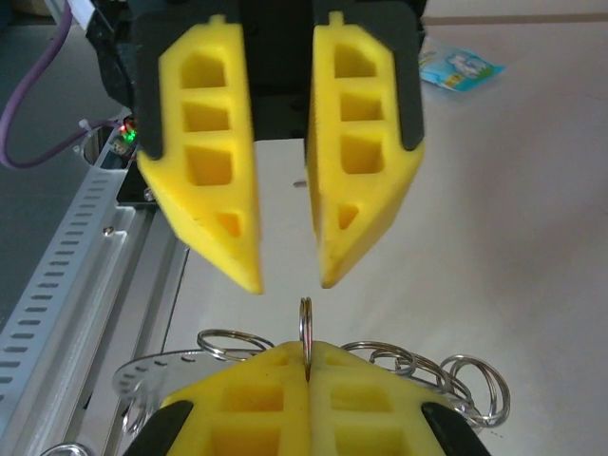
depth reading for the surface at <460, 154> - 38.8 centimeters
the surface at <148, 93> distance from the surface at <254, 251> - 4.5 centimeters
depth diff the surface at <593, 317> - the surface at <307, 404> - 21.1 centimeters
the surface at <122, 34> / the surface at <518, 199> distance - 36.6 centimeters
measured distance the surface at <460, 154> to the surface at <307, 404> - 37.8 centimeters
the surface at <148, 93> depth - 8.7 centimeters
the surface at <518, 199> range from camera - 34.7 centimeters
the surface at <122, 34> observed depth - 28.1 centimeters
